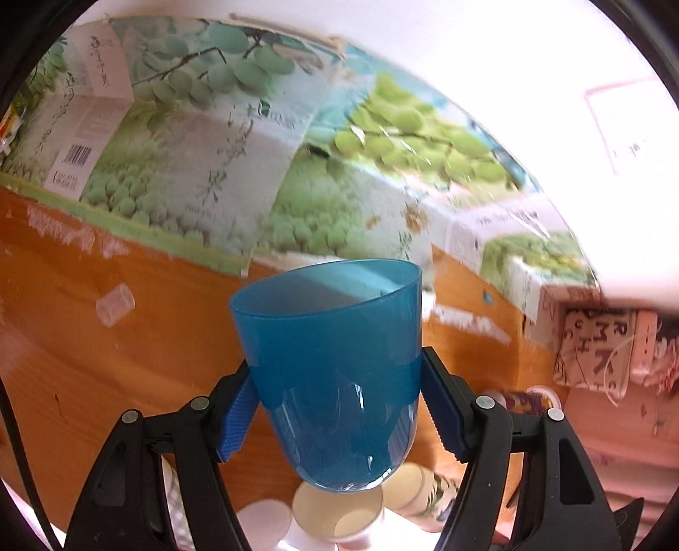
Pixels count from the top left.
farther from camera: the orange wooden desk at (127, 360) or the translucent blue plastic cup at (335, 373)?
the orange wooden desk

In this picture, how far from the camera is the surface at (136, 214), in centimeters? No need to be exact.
13 centimeters

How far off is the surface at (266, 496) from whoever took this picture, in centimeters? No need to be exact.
16 centimeters

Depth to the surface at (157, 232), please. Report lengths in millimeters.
139 millimeters

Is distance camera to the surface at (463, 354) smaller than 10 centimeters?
nope

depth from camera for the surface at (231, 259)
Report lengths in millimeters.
159 millimeters

